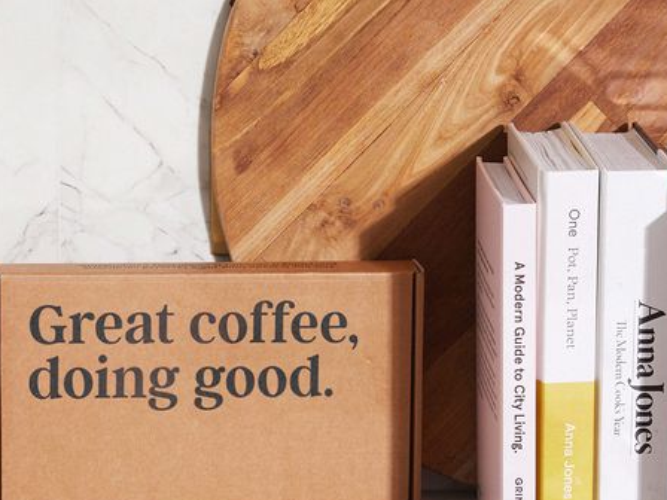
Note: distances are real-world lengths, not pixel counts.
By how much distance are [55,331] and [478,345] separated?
29 centimetres

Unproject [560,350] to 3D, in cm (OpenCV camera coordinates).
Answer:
(14, 6, 115)

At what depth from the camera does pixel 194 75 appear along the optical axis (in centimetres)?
130

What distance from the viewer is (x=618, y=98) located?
51.4 inches

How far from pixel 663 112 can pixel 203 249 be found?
0.34 metres

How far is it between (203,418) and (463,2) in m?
0.34

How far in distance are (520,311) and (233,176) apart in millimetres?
251

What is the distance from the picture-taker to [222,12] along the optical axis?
1.29 metres

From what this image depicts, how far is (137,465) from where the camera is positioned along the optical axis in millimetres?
1261

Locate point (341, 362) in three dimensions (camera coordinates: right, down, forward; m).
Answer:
(0.01, 0.08, 1.27)

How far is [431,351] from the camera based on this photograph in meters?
1.33

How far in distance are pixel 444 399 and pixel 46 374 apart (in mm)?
289

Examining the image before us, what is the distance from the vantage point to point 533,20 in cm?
129

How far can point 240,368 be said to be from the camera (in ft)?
4.14

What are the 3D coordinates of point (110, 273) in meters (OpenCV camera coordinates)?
(-0.15, 0.02, 1.26)

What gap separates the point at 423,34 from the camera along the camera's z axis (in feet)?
4.22

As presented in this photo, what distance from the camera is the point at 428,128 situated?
4.26 feet

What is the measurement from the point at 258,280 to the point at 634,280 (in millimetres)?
262
